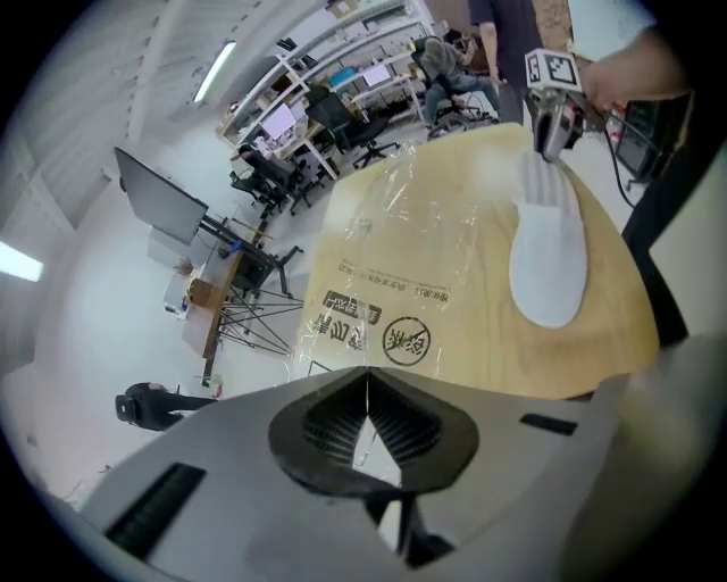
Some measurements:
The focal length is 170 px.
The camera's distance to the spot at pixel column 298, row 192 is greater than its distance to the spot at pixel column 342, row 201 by 192.4 centimeters.
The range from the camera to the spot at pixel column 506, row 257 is 20.3 centimeters.
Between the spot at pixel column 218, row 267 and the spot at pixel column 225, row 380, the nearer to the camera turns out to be the spot at pixel column 218, row 267.
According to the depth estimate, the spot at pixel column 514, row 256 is 19.6 centimeters from the camera.
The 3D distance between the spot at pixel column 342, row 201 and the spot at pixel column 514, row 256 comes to 43.4 centimeters.
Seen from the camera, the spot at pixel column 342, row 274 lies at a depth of 34.1 centimeters.
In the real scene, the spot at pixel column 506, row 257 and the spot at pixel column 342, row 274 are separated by 28.3 centimeters, point to point.
